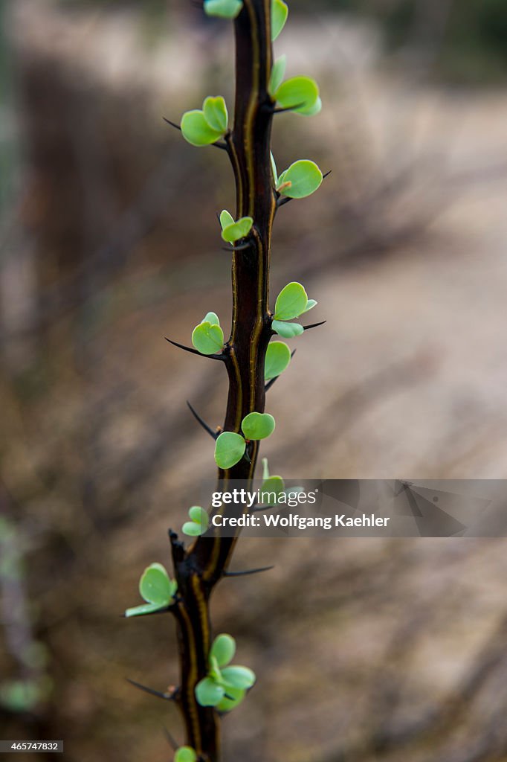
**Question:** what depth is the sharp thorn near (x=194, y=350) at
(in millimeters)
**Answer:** The depth is 266 millimeters.

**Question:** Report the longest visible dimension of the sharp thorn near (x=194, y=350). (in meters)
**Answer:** 0.017 meters, roughly.

